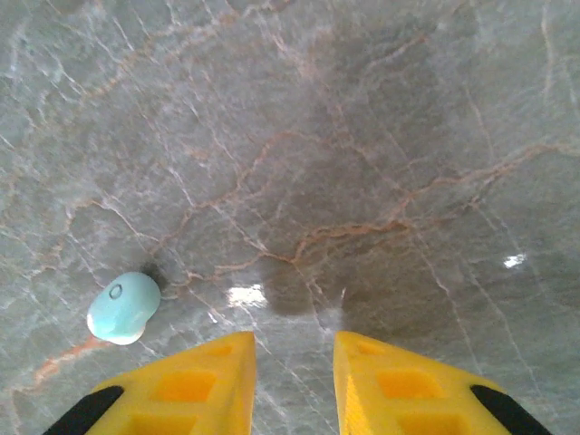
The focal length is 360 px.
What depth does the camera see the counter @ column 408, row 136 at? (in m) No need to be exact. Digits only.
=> 0.08
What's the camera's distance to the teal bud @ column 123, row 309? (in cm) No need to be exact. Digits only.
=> 10
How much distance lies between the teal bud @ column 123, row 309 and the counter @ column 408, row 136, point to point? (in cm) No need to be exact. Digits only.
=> 9
